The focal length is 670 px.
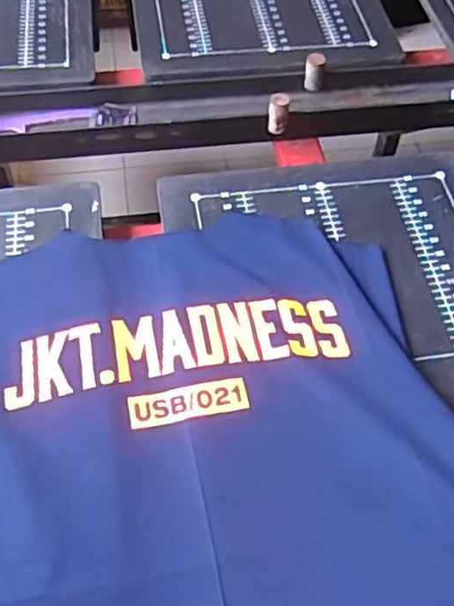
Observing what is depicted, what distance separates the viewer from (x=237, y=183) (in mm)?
852

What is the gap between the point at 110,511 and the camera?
2.095 ft

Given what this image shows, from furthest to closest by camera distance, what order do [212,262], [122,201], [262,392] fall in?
1. [122,201]
2. [212,262]
3. [262,392]

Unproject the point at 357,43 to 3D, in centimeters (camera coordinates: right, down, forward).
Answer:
(20.7, -41.0, 104.3)

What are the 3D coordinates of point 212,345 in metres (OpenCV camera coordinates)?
(-0.015, 0.045, 0.730)

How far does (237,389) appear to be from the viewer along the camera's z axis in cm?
70.0

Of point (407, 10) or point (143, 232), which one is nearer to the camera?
point (143, 232)

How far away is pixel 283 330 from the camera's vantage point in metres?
0.74

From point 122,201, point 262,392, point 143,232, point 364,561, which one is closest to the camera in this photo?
point 364,561

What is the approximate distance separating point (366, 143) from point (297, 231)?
127.3 cm

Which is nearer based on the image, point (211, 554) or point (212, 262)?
point (211, 554)

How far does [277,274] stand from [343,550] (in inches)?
11.78

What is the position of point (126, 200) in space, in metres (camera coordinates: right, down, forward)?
(-0.321, -0.327, 2.131)

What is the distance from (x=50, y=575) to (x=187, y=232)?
1.285 ft

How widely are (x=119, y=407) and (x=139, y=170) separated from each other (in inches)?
60.98

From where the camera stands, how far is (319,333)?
74.0 centimetres

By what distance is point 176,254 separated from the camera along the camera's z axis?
0.79 meters

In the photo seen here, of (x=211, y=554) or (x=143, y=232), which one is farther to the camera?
(x=143, y=232)

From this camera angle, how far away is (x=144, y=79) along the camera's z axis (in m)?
0.98

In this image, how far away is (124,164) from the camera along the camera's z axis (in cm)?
212.7

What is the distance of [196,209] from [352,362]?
0.27m

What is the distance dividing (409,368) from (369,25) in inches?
25.10

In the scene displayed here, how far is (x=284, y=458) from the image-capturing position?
2.193 feet
